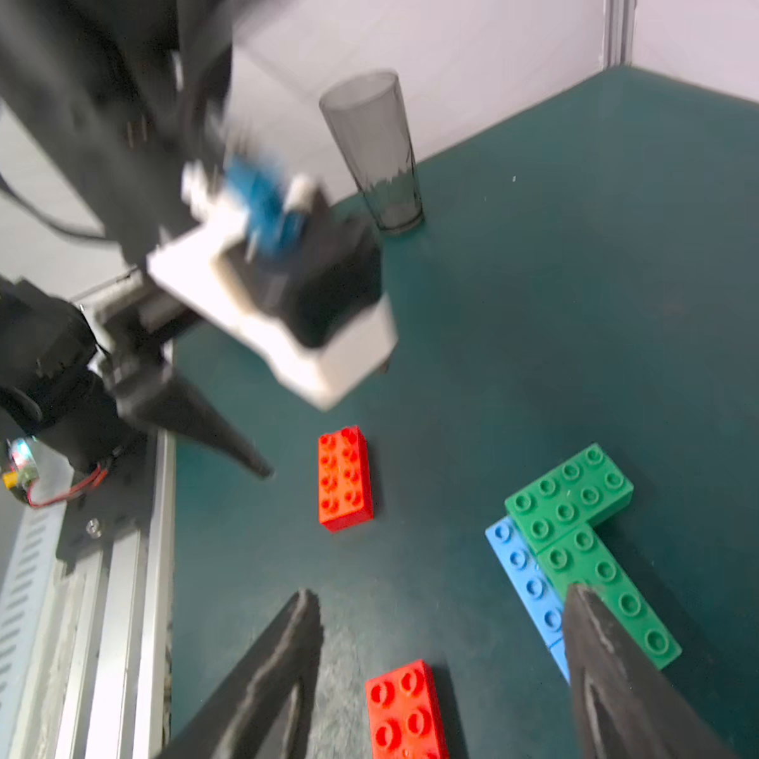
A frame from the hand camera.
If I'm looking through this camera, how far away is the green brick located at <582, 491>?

24.4cm, roughly.

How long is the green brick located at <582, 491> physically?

Estimated 6.7cm.

